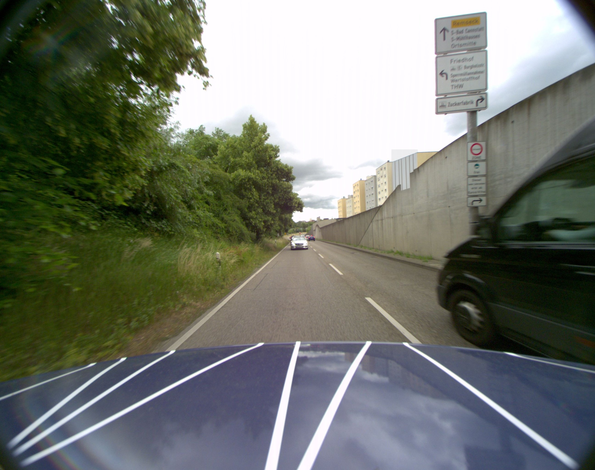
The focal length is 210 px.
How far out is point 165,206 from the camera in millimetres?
7608

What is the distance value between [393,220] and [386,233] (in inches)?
54.3

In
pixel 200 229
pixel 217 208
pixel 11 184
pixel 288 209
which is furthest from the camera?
pixel 288 209

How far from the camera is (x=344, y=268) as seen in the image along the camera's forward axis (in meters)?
10.0

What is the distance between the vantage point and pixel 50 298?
3.10 meters

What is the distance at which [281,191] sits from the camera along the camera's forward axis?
20409 mm

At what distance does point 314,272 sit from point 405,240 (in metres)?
6.12

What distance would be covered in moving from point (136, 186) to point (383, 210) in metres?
13.8

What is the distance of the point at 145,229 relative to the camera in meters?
7.83

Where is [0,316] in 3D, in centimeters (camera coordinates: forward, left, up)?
(255, 364, -96)

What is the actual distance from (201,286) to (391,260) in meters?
9.70

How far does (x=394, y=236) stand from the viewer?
13247 mm

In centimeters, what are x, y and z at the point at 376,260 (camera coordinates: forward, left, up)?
(1221, -456, -137)

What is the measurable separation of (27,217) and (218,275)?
15.3ft

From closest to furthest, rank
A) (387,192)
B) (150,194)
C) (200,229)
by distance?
(150,194)
(200,229)
(387,192)

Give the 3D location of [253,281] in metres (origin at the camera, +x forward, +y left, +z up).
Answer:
(7.86, 1.70, -1.65)

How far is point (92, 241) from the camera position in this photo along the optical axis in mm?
5563

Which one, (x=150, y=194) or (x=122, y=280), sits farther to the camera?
(x=150, y=194)

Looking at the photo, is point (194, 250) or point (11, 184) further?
point (194, 250)

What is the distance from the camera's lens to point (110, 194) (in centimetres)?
394

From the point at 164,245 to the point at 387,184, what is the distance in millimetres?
79724

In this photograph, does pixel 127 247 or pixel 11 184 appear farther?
pixel 127 247

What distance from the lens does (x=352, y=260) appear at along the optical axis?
13153mm
